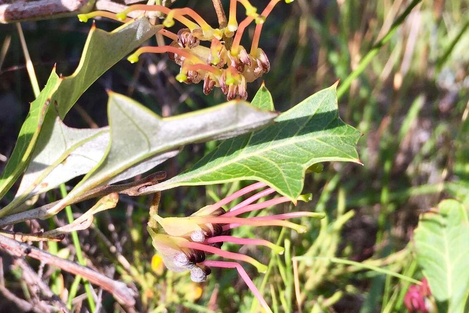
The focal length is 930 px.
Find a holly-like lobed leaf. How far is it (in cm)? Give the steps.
Location: (161, 137)
Opposite edges: (65, 200), (273, 111)
Size in the image = sqrt((273 - 65)^2 + (200 - 111)^2) = 226 px
Real size ≈ 5.7 cm
Distance = focal length * real size / size in the image = 930 * 5.7 / 226 = 23.5 cm
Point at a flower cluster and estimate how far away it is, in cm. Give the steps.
Location: (219, 47)
Opposite edges: (78, 17), (266, 56)
Size in the image = sqrt((266 - 78)^2 + (56 - 17)^2) = 192 px
Real size ≈ 5.5 cm
Distance = focal length * real size / size in the image = 930 * 5.5 / 192 = 26.6 cm
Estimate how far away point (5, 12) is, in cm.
31.9
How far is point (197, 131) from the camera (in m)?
0.228
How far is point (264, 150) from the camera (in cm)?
27.6
